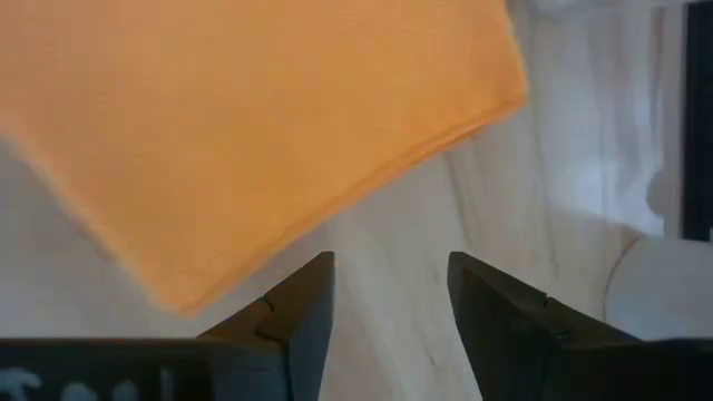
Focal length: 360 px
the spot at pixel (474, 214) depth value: 0.211 metres.
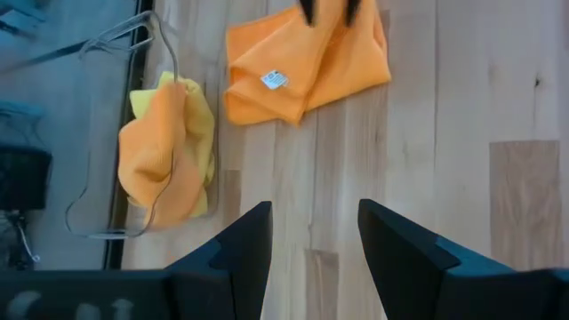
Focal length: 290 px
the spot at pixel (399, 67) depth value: 0.295 metres.
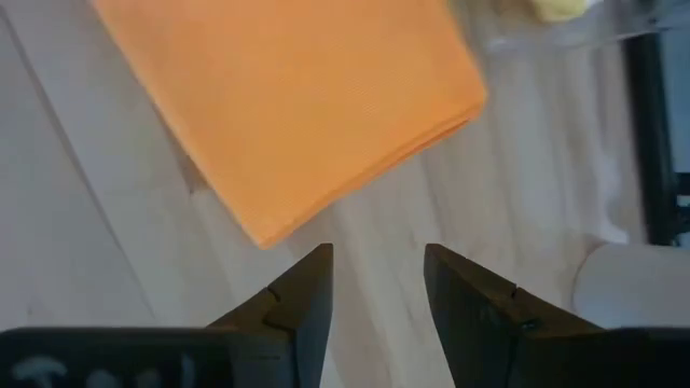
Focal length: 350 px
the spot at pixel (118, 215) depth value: 0.191 metres.
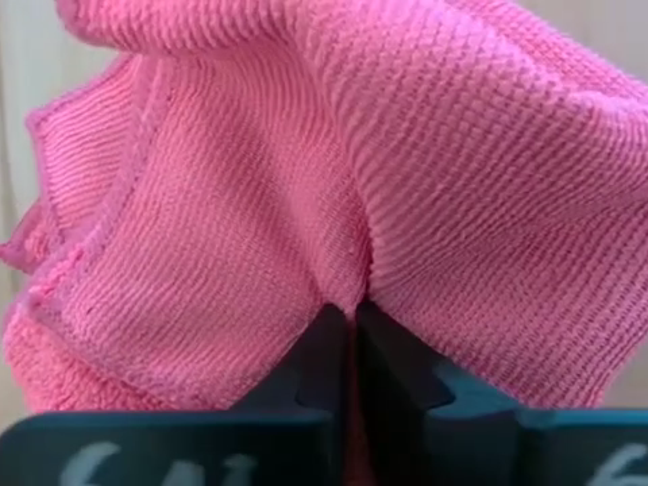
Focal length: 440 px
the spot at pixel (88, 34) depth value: 0.106 metres.
